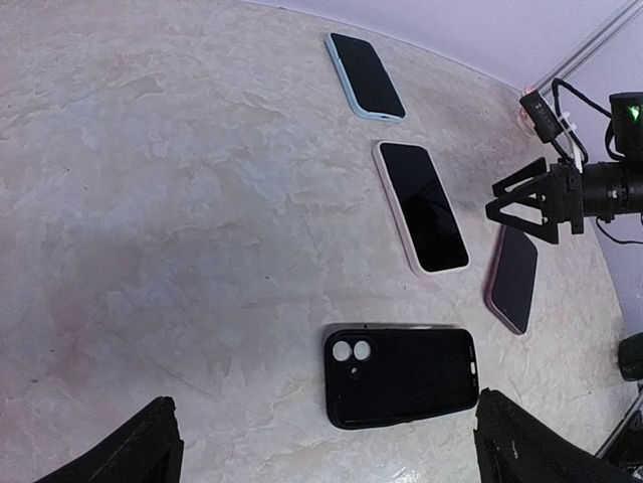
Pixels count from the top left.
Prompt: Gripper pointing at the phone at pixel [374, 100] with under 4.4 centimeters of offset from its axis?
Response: no

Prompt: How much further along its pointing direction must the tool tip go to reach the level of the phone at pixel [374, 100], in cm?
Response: Something like 36.2 centimeters.

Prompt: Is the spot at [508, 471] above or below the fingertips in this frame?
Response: The spot at [508, 471] appears below the fingertips in the frame.

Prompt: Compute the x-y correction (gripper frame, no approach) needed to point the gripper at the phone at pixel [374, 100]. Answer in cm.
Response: The gripper should go 6.1 centimeters right and 6.5 centimeters up.

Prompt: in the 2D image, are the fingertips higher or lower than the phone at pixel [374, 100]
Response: The fingertips are lower in the 2D image.

